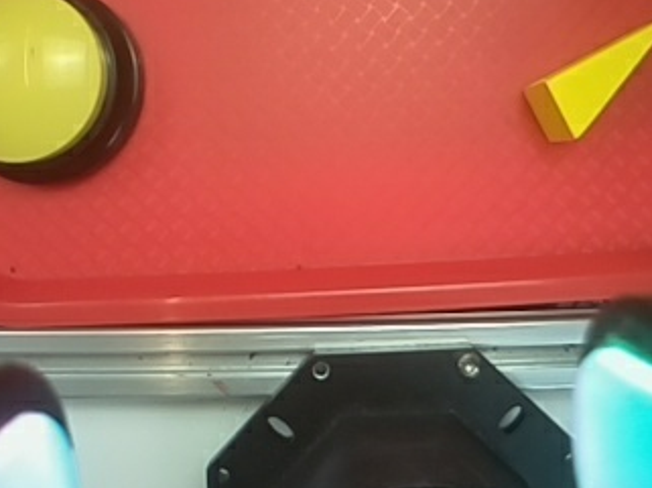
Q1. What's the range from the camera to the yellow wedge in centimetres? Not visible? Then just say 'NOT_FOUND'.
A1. 26.1 centimeters from the camera.

